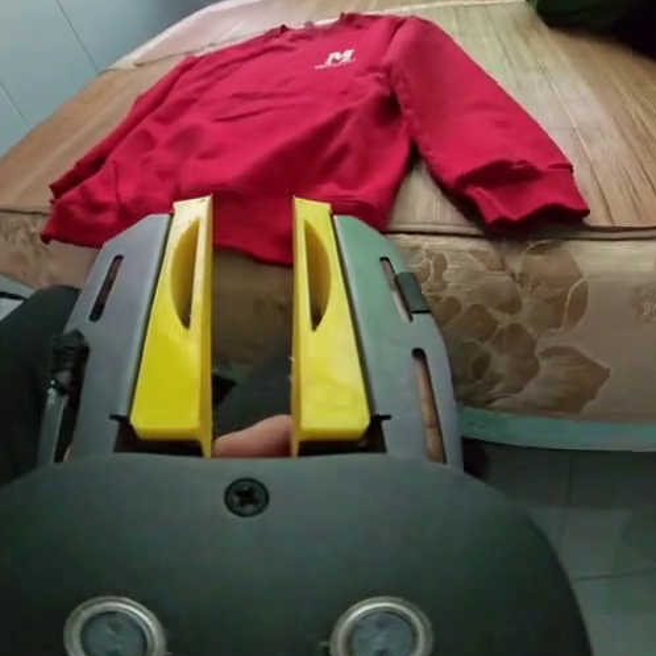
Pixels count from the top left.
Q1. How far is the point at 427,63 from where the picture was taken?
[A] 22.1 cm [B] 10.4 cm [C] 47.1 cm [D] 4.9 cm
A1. [C] 47.1 cm

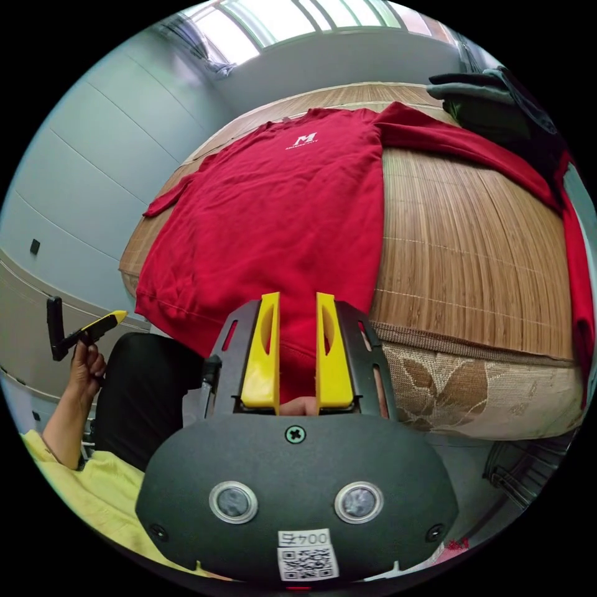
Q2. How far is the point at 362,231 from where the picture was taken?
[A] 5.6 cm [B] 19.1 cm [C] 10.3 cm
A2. [B] 19.1 cm

